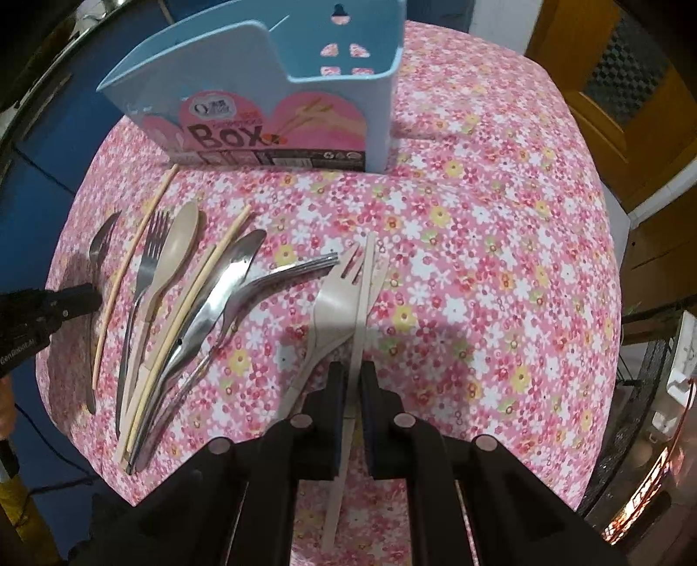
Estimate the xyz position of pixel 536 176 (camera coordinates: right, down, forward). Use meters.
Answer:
(0.136, -0.092, 0.143)

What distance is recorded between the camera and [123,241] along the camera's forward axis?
6.04 inches

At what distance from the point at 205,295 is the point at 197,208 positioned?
55 millimetres

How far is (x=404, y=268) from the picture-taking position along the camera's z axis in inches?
5.26

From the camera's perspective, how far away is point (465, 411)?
0.382ft

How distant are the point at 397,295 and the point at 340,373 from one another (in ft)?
0.161

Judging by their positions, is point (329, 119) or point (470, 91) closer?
point (329, 119)

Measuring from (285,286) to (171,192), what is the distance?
128 mm

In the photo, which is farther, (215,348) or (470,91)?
(470,91)

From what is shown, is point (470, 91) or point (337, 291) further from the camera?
point (470, 91)

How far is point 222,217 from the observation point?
0.485 feet

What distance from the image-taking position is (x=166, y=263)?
139mm

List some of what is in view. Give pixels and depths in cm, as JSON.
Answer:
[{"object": "beige chopstick", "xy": [363, 296], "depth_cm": 13.1}, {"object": "pale blue plastic utensil box", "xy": [340, 126], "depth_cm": 11.6}]

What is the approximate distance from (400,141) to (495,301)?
0.424 ft

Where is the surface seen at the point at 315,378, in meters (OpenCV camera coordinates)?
(-0.016, 0.037, 0.126)

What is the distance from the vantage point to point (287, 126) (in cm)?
11.9

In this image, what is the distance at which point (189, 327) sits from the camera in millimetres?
133

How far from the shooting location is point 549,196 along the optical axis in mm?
138
